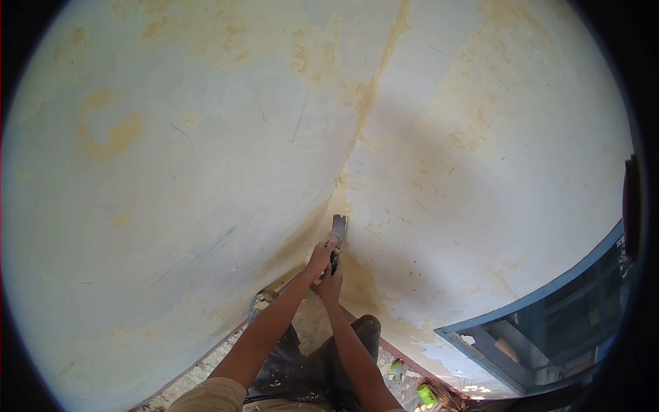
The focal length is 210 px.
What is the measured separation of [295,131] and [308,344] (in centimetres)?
96.5

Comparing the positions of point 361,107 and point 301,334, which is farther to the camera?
point 301,334

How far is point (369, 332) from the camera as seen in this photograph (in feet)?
1.87

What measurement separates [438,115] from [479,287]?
39.4cm

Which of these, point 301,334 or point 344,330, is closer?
point 344,330

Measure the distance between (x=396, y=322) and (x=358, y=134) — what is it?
679mm

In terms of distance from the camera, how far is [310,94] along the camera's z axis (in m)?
0.22

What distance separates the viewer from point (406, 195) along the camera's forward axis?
1.296 ft

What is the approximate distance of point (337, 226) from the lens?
56.4cm

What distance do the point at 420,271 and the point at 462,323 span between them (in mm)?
257

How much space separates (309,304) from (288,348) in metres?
0.51

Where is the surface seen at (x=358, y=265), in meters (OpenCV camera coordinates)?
(0.129, 0.180, 0.636)

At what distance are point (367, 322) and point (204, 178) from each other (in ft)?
2.13

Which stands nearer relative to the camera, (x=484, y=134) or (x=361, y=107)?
(x=484, y=134)

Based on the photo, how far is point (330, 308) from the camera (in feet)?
1.55

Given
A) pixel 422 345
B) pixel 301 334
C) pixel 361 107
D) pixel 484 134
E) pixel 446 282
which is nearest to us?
pixel 484 134

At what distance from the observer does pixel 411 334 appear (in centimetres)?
65.0

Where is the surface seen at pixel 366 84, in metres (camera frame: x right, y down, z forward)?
(0.079, -0.198, 0.288)

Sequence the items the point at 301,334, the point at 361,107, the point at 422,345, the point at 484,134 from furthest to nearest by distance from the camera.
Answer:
1. the point at 301,334
2. the point at 422,345
3. the point at 361,107
4. the point at 484,134

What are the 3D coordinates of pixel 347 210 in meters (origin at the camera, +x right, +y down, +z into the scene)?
(0.077, 0.005, 0.533)

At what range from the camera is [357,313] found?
2.685 feet

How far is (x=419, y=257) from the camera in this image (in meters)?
0.46

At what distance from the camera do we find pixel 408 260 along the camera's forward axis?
0.48 metres
